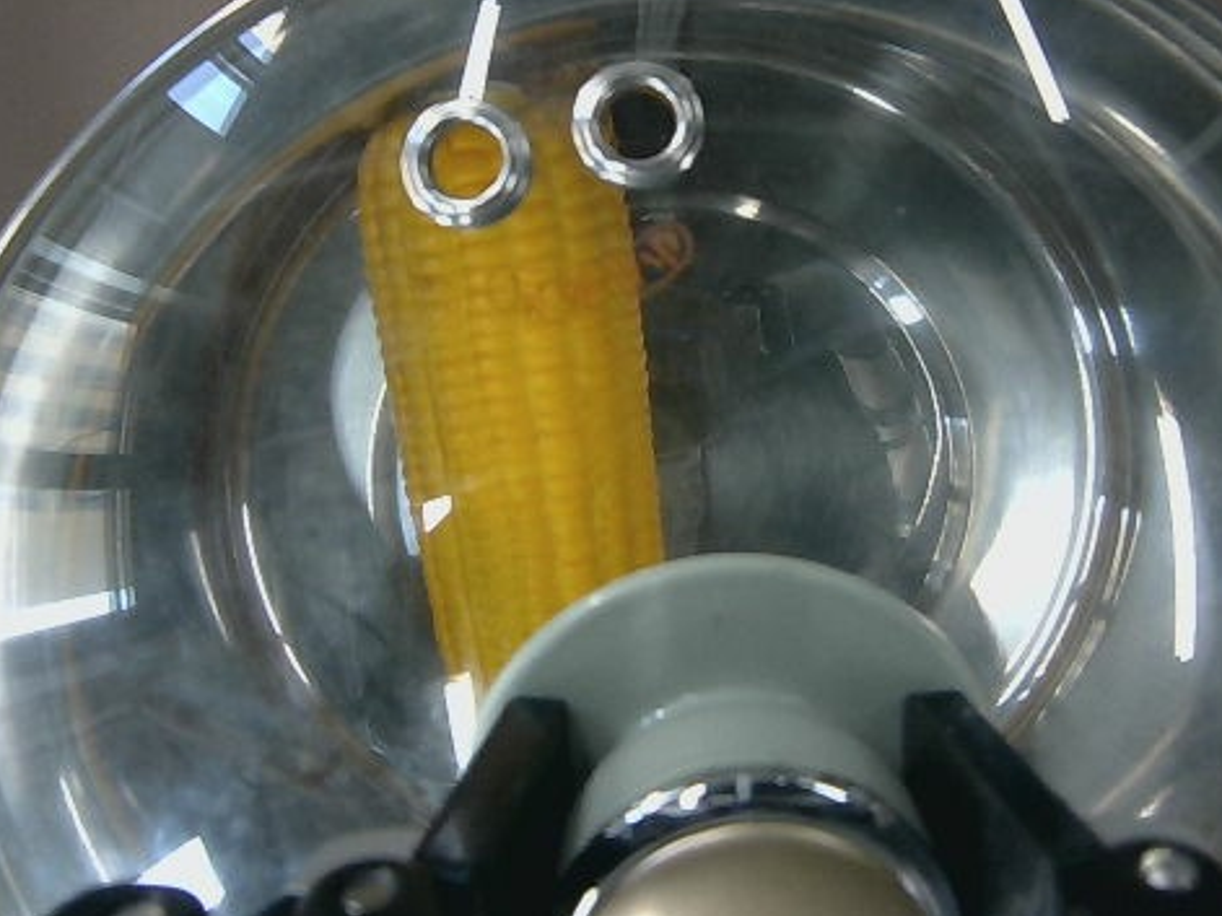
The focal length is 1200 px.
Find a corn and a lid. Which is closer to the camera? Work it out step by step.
Corn: at (533, 439), depth ≈ 21.0 cm
Lid: at (1103, 338), depth ≈ 24.0 cm
Compare the depths: 21.0 < 24.0
Closer: corn
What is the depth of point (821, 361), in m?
0.272
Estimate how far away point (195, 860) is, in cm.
20.2
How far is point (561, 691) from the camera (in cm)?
13.8
